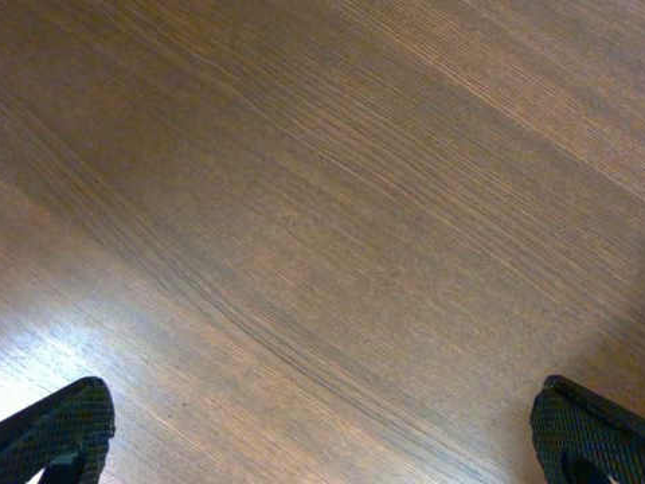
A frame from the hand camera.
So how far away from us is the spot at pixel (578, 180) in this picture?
Roughly 13 in
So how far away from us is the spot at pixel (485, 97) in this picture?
Roughly 14 in
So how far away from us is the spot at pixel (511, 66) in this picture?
Roughly 14 in
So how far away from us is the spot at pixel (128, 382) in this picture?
Roughly 15 in
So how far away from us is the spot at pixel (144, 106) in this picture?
Roughly 15 in
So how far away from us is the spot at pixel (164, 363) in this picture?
Roughly 15 in
